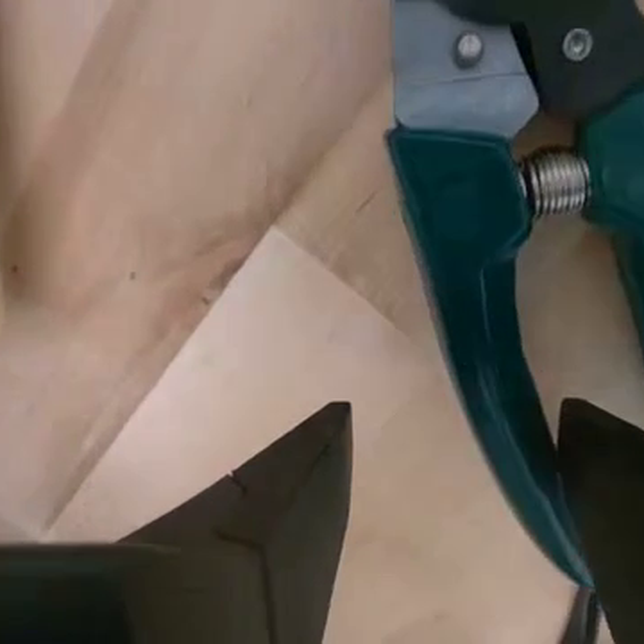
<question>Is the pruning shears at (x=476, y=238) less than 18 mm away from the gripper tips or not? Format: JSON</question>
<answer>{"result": false}</answer>
